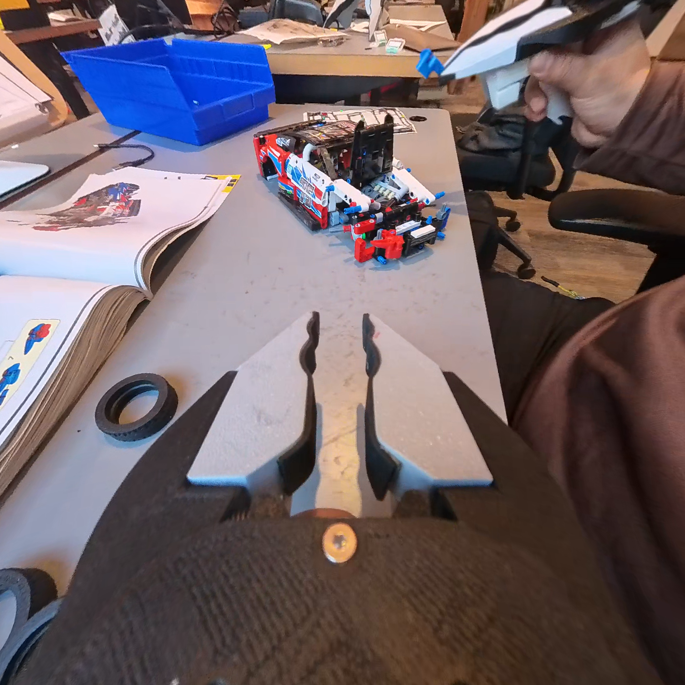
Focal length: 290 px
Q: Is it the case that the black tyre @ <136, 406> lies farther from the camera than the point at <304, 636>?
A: yes
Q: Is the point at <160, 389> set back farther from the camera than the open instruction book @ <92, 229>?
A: no
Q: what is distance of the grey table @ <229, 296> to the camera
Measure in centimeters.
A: 26.0
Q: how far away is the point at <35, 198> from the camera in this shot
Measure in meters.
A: 0.382
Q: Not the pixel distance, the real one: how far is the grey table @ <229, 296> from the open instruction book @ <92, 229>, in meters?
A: 0.147
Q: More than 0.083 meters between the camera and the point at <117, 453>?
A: yes
